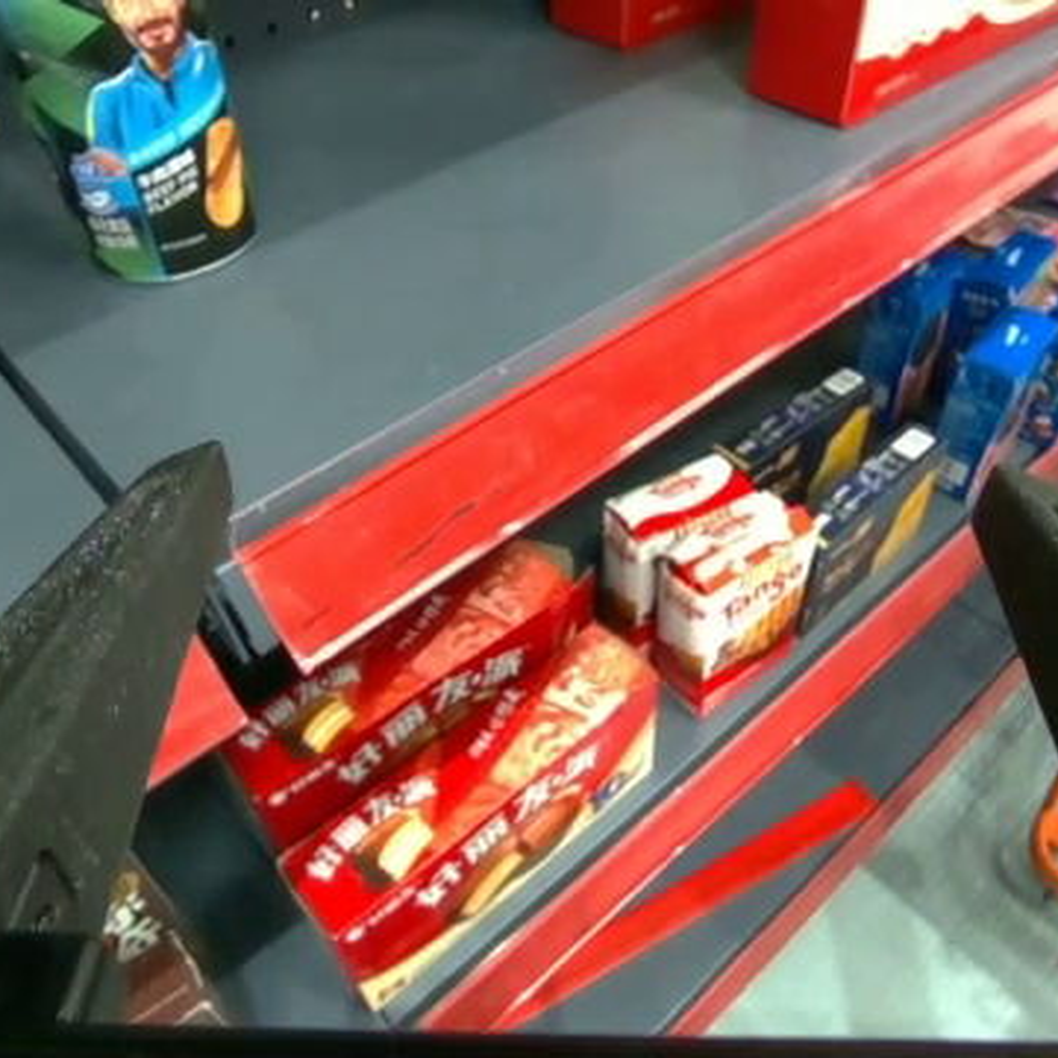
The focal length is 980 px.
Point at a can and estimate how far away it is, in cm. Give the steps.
Pixel: (119, 69)
Endpoints: (48, 151), (226, 91)
Apparent span = √((226 - 48)² + (151 - 91)²) = 188 px
Real span ≈ 5.9 cm
Depth = focal length × real span / apparent span = 980 × 5.9 / 188 = 30.8 cm
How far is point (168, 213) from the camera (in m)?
0.326
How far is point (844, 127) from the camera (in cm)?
39.9
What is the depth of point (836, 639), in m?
0.727
